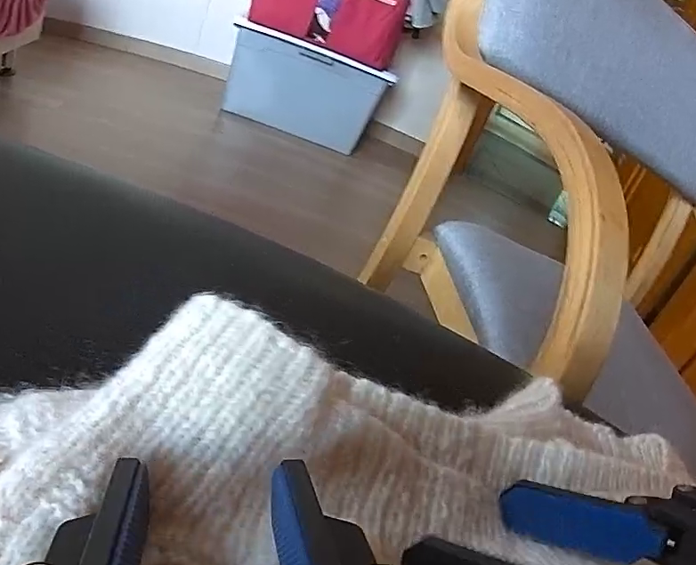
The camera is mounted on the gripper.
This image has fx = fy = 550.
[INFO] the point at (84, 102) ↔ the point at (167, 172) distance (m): 0.47
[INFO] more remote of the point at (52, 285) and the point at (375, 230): point at (375, 230)
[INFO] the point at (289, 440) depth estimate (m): 0.13
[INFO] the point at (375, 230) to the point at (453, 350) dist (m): 1.38
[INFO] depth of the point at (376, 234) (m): 1.61
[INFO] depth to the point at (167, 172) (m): 1.40
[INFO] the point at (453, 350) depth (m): 0.27
